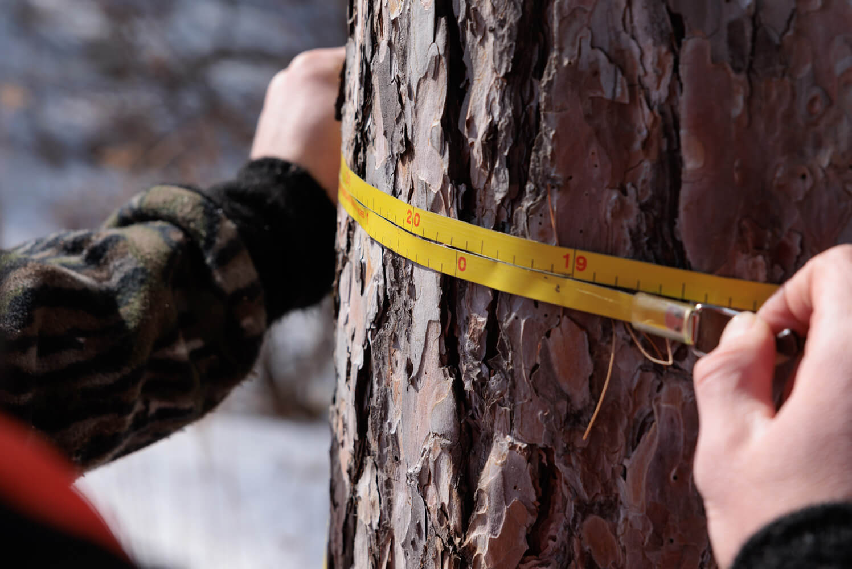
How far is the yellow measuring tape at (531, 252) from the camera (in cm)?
137.3
